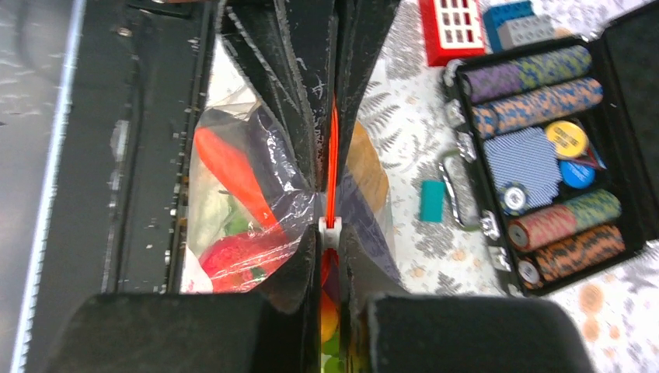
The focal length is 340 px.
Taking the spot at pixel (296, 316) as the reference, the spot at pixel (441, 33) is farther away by 0.357 m.
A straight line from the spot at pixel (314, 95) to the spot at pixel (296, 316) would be 0.089 m long.
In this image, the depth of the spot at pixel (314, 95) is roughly 0.117 m.
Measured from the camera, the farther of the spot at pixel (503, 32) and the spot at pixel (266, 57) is the spot at pixel (503, 32).
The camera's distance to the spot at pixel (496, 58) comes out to 0.410 m.
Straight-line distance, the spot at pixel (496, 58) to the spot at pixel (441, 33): 0.077 m.
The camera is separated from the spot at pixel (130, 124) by 0.359 m.
